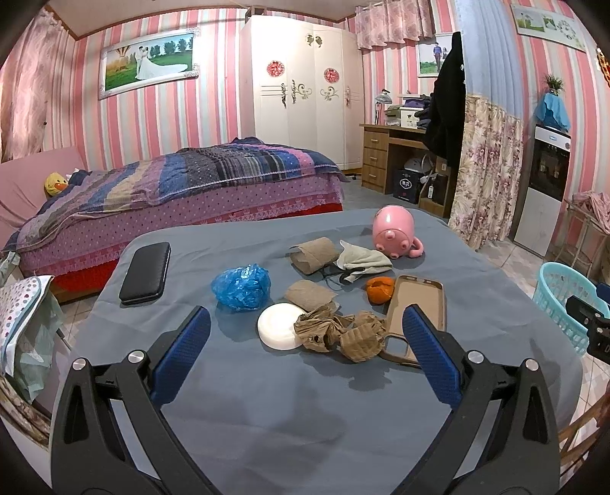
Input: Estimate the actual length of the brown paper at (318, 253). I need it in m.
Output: around 0.068 meters
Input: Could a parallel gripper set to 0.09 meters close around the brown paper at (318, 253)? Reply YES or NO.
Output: YES
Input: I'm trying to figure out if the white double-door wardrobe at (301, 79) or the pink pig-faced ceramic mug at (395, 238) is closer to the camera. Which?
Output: the pink pig-faced ceramic mug
